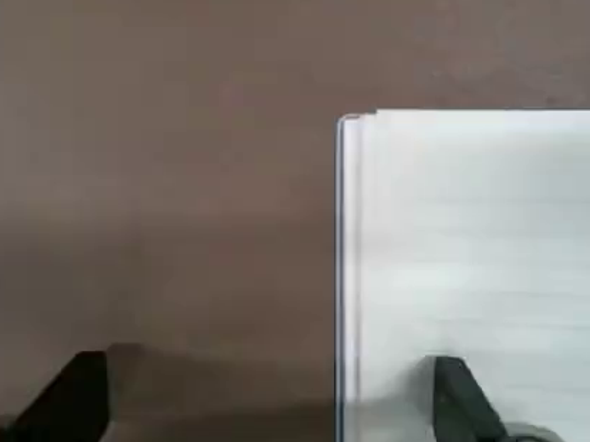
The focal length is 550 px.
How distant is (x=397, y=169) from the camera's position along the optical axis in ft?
0.480

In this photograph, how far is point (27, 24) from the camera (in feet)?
0.497

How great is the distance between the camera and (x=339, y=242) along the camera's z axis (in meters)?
0.152

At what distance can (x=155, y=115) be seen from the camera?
0.499 feet

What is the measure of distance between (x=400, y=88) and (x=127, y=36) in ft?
0.253

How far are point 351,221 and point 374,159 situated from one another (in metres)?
0.018

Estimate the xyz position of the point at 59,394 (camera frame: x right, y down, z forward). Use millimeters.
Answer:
(-50, 37, 120)

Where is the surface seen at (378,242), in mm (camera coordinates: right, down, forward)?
(22, 6, 148)

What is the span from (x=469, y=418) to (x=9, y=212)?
13.1cm

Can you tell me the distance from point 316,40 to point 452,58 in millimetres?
38

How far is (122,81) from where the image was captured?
0.152 metres

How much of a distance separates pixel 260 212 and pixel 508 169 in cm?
6.7

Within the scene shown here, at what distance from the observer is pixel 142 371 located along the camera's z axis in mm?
159

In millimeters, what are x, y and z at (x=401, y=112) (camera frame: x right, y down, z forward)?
(28, -29, 145)

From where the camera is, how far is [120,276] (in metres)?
0.156

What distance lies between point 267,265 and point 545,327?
0.249 feet

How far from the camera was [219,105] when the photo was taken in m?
0.151

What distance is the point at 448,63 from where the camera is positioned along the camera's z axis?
0.483 ft
